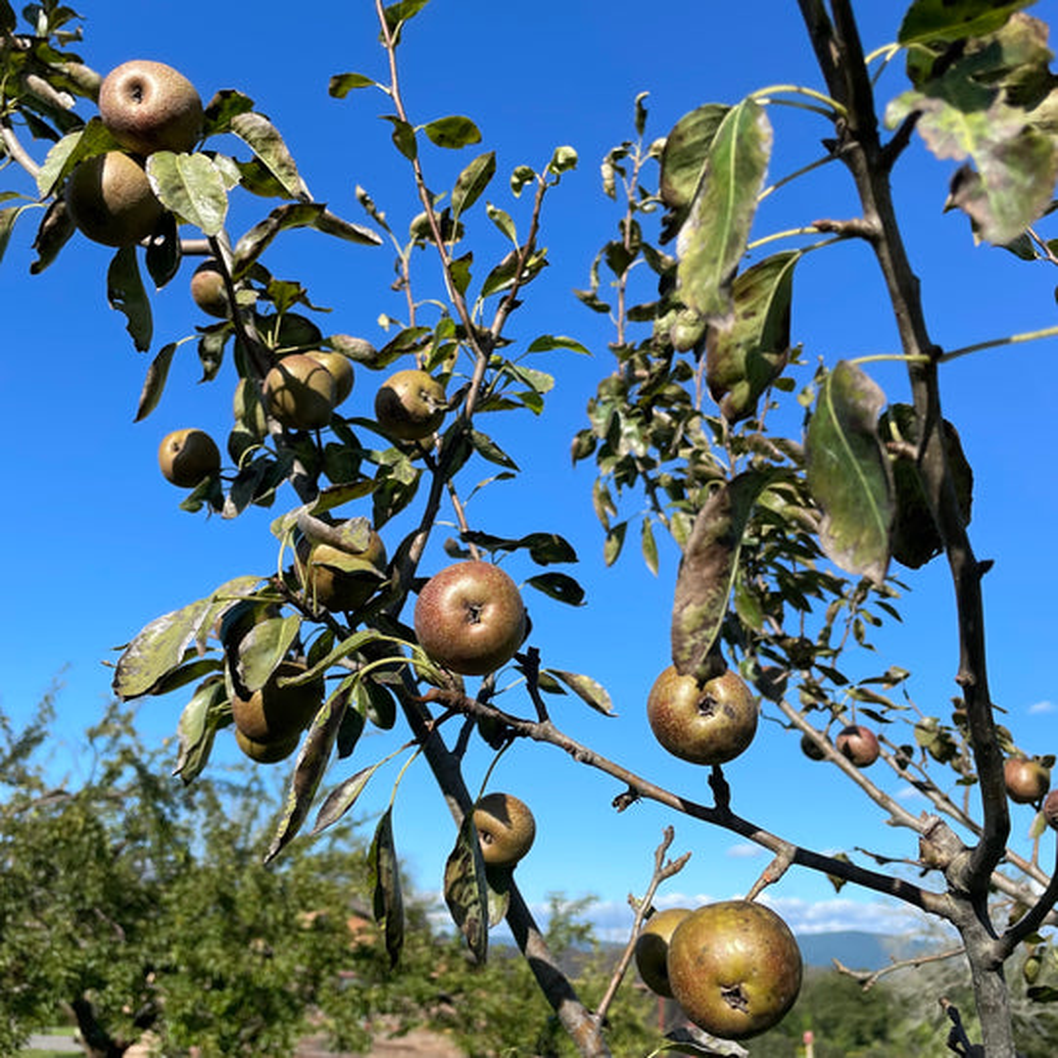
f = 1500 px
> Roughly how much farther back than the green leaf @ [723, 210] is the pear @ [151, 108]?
0.262 m
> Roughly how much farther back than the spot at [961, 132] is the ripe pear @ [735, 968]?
0.231 m
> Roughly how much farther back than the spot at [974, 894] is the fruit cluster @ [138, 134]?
0.148 m
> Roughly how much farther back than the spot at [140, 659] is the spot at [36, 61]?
0.184 m
